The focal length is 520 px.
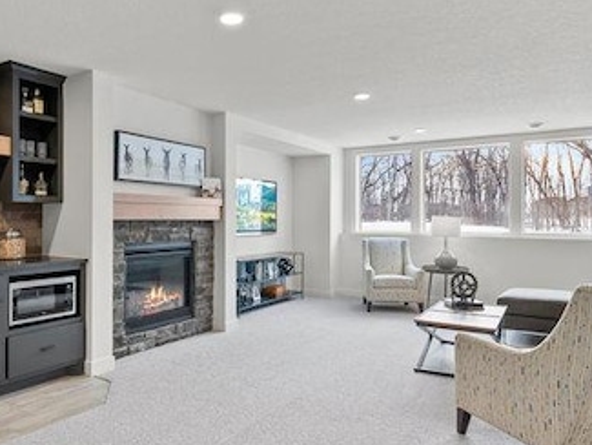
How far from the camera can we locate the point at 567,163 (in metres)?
7.44

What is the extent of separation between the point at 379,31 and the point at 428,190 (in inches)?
200

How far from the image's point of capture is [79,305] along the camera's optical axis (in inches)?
154

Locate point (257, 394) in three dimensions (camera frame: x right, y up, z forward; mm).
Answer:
(-296, -1227, 3693)

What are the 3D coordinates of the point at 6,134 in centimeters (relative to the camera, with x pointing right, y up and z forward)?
(-225, 69, 372)

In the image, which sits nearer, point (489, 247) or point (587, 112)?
point (587, 112)

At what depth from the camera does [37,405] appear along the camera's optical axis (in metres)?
3.26

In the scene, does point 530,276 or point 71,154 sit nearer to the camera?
point 71,154

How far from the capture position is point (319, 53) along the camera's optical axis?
3.76 meters

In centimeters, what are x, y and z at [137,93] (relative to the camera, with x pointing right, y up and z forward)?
(-150, 121, 470)

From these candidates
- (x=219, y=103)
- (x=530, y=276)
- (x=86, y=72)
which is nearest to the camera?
(x=86, y=72)

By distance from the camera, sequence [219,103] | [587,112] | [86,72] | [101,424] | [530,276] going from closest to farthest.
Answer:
[101,424], [86,72], [219,103], [587,112], [530,276]

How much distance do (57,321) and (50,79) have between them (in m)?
1.95

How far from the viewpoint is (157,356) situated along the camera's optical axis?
452cm

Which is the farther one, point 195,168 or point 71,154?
point 195,168

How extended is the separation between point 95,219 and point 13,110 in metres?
1.04

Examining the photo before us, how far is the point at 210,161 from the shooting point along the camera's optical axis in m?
5.68

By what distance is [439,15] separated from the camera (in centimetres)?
315

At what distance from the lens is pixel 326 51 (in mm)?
3721

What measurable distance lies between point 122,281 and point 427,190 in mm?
5224

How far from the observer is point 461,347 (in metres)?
3.03

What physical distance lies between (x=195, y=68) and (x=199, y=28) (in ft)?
2.81

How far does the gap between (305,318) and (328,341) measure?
4.04 ft
